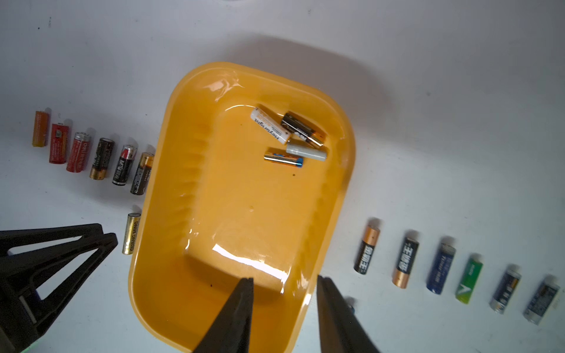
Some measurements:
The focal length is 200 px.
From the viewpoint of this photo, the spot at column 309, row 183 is 21.9cm away.
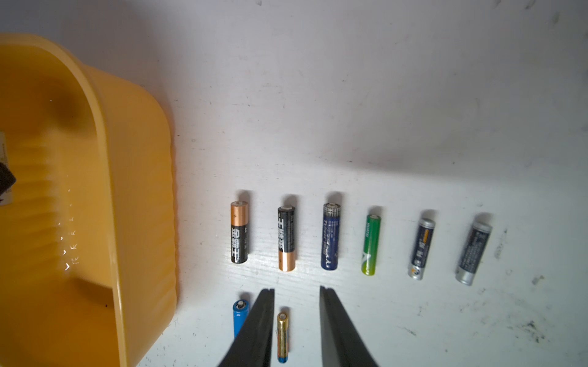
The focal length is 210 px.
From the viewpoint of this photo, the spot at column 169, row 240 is 18.0cm away.
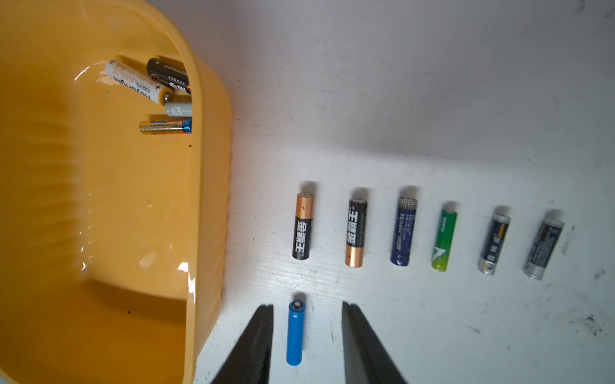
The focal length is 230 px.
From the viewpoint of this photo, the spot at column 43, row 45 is 15.0cm away.
